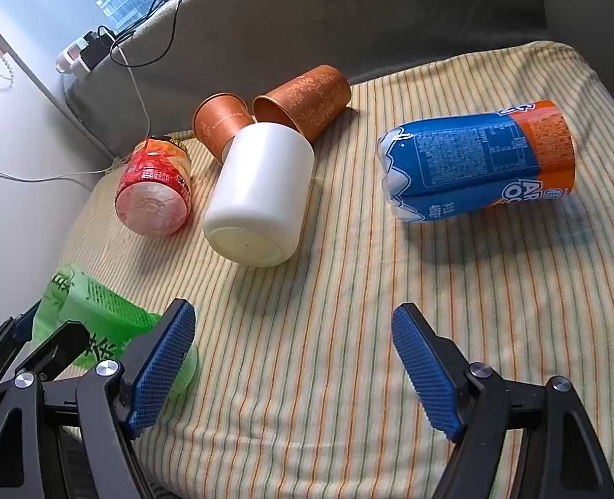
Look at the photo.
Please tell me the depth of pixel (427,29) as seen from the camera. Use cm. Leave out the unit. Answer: 29.4
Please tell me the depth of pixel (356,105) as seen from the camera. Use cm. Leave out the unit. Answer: 30.4
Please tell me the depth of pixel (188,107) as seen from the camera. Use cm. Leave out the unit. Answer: 44.2
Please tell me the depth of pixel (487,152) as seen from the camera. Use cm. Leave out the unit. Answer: 14.5
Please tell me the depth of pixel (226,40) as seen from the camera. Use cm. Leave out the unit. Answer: 34.3
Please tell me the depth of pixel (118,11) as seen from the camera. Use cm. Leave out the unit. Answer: 65.3
